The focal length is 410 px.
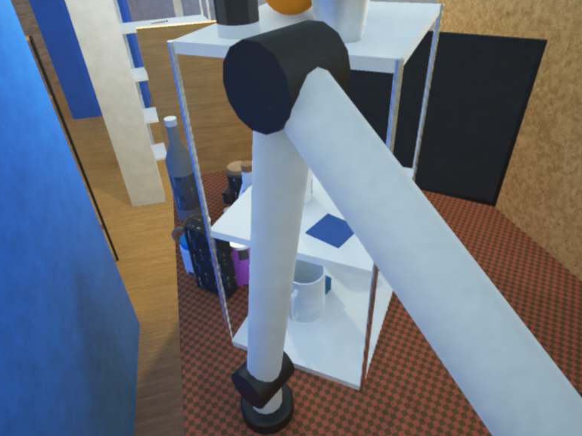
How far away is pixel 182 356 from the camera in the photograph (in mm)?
828

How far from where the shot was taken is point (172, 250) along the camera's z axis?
2.146 m

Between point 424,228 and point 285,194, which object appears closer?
point 424,228

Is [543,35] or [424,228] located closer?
[424,228]

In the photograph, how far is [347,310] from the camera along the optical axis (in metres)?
0.887

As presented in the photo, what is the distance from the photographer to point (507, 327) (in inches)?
9.13

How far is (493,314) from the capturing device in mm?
234

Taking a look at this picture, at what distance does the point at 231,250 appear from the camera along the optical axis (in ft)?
2.945

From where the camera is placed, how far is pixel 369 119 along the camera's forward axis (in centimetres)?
97.7

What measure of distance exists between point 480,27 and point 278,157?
1.050 meters

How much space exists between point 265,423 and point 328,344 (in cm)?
20.4

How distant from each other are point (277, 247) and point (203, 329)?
52.7 cm

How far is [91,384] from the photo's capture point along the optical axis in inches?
42.69

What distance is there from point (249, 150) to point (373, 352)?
3.204ft

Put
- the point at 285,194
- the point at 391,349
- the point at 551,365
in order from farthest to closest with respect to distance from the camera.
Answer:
1. the point at 391,349
2. the point at 285,194
3. the point at 551,365

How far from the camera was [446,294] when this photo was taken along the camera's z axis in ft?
0.787

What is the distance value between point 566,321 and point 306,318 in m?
0.548

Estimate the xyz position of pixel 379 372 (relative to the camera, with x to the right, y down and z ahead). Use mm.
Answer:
(169, 295, 781)

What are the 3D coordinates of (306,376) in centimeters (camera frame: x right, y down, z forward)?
(2.9, 30.2, 78.0)

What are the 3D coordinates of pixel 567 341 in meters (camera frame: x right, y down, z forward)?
(0.557, 0.249, 0.817)

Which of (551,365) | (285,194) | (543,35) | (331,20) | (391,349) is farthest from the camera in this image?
(543,35)

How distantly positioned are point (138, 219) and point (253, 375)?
195.1cm
